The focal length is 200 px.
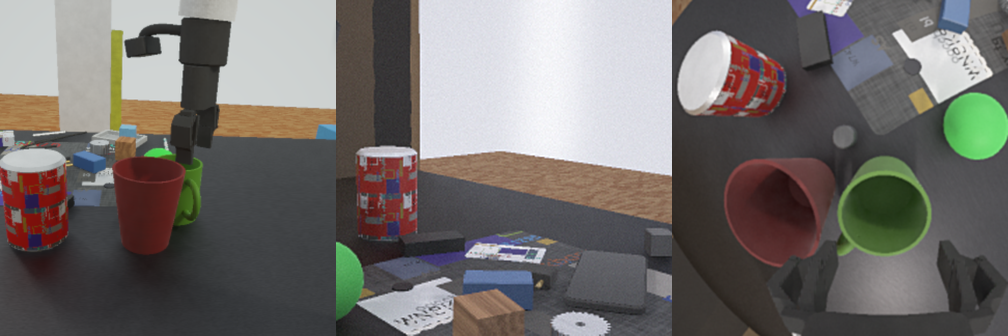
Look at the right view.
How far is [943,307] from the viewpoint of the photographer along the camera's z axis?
0.241 m

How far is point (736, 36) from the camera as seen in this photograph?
0.775 ft

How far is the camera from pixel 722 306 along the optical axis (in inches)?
13.77

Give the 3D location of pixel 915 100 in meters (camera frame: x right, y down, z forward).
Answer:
(0.079, -0.075, 0.202)

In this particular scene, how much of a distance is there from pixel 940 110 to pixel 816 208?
0.551 ft

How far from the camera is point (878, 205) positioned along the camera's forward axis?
0.228 m

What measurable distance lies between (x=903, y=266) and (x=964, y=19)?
318 millimetres

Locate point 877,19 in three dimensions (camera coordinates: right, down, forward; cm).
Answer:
(3.3, -17.7, 19.4)

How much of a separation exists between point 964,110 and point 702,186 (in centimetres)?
37.8

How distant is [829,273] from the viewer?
0.388 feet

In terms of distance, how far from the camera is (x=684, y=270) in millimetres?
330

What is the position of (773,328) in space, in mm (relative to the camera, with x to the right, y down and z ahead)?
(-169, 340, 335)

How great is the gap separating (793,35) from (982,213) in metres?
0.331

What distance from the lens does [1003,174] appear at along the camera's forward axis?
0.625ft

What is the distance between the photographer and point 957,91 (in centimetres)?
18.9

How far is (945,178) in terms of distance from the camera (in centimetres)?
20.9

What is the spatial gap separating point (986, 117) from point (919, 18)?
0.150 m

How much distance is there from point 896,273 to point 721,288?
0.379 metres
